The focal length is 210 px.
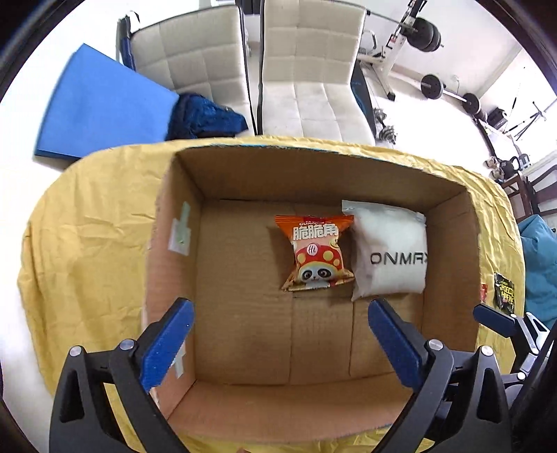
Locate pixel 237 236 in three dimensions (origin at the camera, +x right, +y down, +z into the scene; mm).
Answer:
(-51, 0, 253)

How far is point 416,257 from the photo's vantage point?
20.3 cm

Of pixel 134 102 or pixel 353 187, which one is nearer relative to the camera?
pixel 353 187

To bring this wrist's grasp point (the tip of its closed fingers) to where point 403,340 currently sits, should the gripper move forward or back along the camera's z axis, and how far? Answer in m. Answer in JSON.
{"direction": "back", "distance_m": 0.059}

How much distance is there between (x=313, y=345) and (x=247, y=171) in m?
0.211

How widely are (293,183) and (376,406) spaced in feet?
0.858

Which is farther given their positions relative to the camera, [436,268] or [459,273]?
[436,268]

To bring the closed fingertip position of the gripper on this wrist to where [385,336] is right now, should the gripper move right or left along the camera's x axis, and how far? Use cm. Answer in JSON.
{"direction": "right", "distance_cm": 5.2}

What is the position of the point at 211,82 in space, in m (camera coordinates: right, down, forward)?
(-0.235, -0.533, 0.566)

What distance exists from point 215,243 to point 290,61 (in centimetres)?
81.3

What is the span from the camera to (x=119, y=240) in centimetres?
24.2

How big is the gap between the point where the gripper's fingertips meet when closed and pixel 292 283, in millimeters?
109

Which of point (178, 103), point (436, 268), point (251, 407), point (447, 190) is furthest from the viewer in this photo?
point (178, 103)

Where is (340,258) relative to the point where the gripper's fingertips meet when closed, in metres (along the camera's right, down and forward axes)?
(0.062, -0.013, 0.078)

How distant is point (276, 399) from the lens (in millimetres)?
185

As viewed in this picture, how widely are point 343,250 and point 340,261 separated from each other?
0.135 ft

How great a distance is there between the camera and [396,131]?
1.223m

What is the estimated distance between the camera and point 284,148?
0.163m

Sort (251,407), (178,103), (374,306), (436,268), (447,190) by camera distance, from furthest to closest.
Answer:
(178,103), (436,268), (447,190), (251,407), (374,306)

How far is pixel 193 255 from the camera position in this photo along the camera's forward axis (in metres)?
0.230

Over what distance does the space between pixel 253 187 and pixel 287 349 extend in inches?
7.59

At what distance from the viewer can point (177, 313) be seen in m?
0.091

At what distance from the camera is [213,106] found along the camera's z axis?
0.605m

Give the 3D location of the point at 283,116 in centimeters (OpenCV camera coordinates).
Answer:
(1.4, -43.2, 67.7)

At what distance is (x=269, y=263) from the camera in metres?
0.250

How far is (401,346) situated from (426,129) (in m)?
1.912

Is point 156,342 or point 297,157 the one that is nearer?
point 156,342
